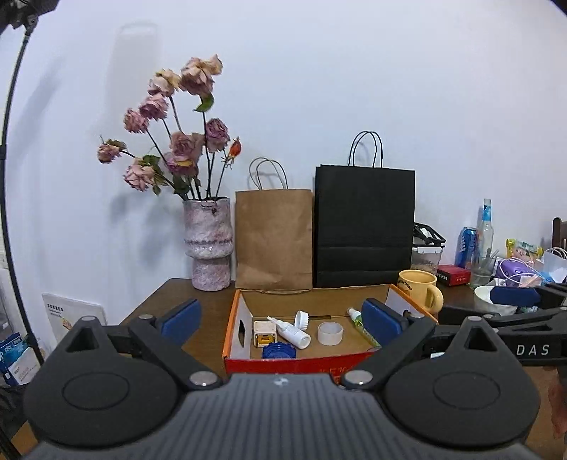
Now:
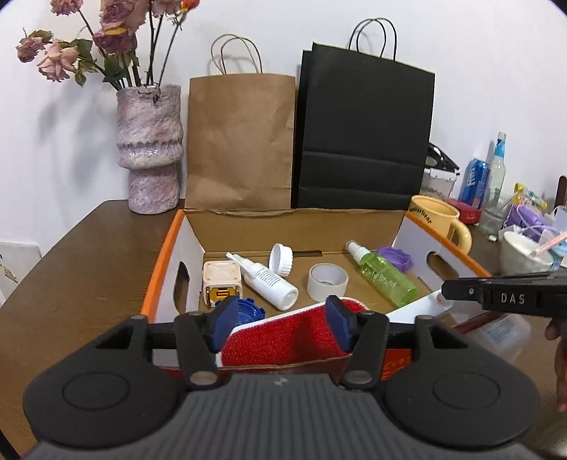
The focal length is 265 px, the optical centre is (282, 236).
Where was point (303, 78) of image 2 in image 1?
[316, 190]
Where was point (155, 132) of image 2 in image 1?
[215, 234]
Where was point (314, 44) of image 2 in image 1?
[322, 165]
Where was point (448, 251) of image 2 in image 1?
[416, 310]
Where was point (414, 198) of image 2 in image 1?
[401, 273]
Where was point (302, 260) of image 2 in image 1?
[317, 321]
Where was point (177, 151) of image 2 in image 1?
[230, 247]
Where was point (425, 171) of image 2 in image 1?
[413, 249]
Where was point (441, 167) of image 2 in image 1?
[428, 243]
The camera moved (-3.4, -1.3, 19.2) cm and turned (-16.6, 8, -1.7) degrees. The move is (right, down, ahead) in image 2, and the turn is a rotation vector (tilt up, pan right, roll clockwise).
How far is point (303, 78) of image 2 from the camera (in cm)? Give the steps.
Match in image 1: (316, 190)
Lens distortion: too large to triangulate
Estimated depth ≈ 41.3 cm
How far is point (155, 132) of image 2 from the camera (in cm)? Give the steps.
Match in image 1: (215, 234)
Lens distortion: too large to triangulate
Estimated depth ≈ 38.5 cm
